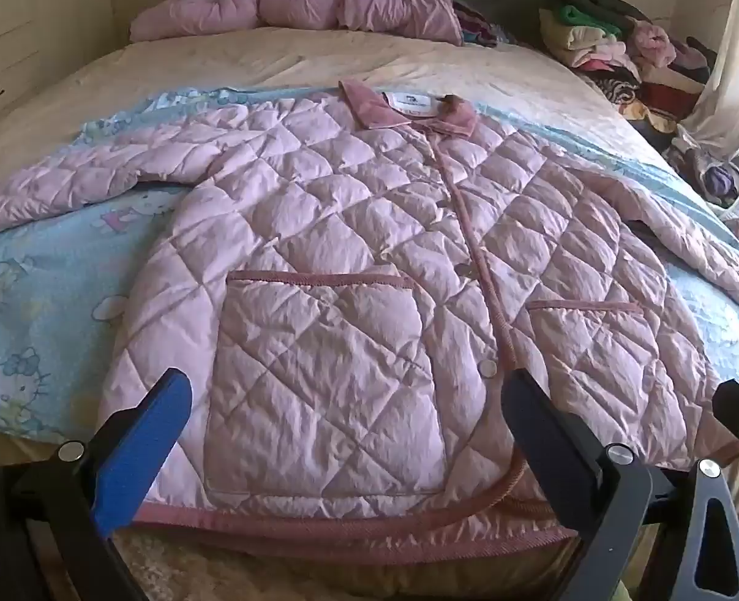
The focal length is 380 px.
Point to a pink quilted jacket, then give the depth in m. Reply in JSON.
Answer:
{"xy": [345, 248], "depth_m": 0.310}

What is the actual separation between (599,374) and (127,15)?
305.7 centimetres

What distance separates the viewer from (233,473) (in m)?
0.200

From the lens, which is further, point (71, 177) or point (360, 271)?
point (71, 177)

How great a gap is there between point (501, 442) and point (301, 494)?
0.128 m

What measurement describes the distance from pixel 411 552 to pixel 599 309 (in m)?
0.258

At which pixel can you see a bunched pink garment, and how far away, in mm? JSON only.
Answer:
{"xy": [296, 3], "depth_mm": 1078}

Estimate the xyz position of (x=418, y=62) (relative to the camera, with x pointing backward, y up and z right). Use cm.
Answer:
(-89.5, 65.6, 14.8)

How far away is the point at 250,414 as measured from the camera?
0.219 m

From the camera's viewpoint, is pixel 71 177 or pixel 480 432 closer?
pixel 480 432

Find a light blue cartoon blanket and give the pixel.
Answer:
(14, 309)

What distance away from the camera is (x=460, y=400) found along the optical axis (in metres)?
0.239

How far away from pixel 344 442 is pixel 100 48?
2.923 meters

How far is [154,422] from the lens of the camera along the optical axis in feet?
0.265

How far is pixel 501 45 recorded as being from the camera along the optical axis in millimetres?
1364

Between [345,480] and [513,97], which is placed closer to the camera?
[345,480]

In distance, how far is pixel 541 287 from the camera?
0.319m

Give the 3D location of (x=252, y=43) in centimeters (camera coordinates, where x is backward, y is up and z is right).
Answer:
(-97.3, 83.1, -37.0)

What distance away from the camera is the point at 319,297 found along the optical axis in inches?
10.61

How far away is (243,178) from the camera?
365 mm
